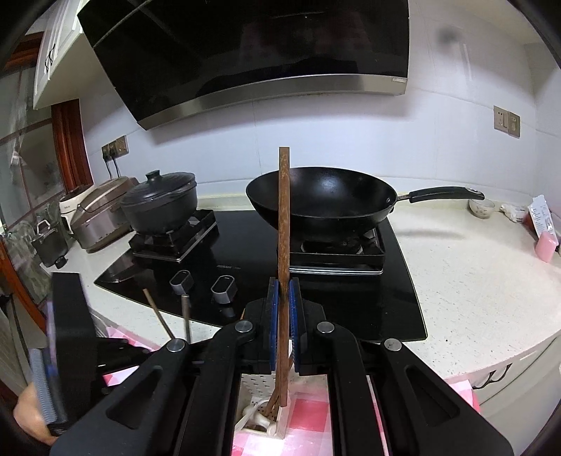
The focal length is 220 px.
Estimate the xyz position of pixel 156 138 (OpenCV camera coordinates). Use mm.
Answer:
(-538, -401, 752)

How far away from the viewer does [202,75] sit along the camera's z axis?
1.541ft

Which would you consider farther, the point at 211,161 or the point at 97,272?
the point at 211,161

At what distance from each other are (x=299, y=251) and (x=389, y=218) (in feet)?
1.135

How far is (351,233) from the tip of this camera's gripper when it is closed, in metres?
0.238

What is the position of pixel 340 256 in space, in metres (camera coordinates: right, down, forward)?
(0.107, 0.045, 0.382)

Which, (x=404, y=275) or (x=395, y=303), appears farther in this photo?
(x=404, y=275)

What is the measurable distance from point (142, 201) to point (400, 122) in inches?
30.10

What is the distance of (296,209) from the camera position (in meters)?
0.520

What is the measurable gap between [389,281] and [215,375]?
38.7 centimetres

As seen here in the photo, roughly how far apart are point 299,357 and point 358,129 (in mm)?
681

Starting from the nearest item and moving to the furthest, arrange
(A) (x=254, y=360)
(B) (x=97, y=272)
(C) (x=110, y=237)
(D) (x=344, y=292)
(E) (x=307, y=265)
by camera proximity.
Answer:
(A) (x=254, y=360), (D) (x=344, y=292), (E) (x=307, y=265), (B) (x=97, y=272), (C) (x=110, y=237)

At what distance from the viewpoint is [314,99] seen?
22.75 inches

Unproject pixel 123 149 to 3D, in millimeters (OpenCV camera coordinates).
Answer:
(-784, -407, 807)

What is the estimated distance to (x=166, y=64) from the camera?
16.67 inches

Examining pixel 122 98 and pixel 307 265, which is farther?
pixel 122 98

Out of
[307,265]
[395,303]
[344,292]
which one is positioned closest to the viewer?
[395,303]

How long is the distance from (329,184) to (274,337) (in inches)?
19.91

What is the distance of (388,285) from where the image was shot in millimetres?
356

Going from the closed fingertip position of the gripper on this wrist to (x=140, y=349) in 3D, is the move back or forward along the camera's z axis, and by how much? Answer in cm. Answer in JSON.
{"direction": "forward", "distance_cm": 3.1}

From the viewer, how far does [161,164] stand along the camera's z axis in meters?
0.812

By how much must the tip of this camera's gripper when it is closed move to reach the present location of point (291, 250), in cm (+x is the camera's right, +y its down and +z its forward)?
(1.7, 0.0, 28.5)

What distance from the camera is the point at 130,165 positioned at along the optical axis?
0.849 meters

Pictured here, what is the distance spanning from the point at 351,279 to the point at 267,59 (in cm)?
55.8

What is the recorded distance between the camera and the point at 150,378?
49mm

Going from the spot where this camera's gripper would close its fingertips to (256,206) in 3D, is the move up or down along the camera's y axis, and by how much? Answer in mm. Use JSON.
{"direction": "up", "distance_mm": 81}

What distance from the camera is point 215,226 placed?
65.7cm
